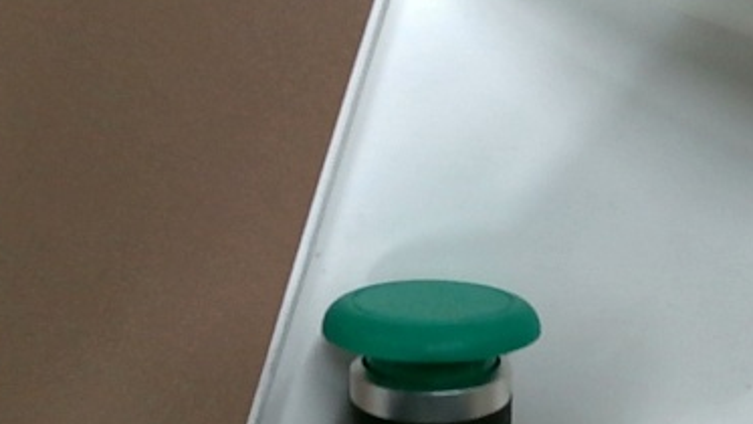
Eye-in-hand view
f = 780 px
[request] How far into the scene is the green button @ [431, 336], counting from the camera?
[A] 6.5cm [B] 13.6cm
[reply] [B] 13.6cm
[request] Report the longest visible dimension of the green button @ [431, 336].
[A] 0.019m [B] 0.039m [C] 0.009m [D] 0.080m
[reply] [B] 0.039m
